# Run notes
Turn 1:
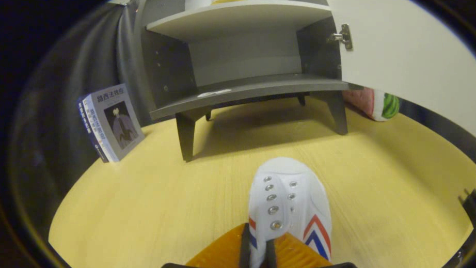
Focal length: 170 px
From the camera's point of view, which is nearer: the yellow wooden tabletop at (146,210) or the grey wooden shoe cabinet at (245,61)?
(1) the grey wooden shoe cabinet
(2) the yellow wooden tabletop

2

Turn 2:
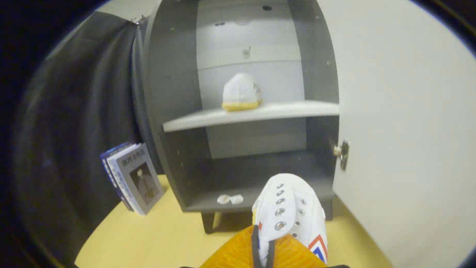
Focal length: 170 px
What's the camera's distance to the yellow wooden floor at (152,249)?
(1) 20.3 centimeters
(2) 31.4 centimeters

2

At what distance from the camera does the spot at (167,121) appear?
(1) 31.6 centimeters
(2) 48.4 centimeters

1

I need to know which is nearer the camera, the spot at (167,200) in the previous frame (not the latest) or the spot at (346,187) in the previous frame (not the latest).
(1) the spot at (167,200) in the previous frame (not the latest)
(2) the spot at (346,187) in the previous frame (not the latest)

2

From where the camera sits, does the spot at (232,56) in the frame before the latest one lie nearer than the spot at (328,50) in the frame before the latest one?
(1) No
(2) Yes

1

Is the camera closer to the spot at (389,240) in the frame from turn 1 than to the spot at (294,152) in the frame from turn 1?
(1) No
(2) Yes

2

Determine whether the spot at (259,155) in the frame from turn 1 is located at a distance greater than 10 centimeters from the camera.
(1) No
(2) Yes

2

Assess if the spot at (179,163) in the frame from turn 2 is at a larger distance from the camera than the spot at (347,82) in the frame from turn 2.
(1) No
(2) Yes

2

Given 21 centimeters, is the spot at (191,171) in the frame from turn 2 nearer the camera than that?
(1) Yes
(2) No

2

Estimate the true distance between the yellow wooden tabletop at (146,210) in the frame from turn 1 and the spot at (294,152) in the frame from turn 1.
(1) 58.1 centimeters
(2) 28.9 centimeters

2

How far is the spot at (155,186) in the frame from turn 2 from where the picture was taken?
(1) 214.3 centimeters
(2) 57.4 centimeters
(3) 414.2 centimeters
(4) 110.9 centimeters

2

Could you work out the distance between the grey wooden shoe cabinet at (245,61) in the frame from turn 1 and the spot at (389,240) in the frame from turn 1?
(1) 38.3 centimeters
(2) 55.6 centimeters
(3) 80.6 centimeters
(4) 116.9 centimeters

2

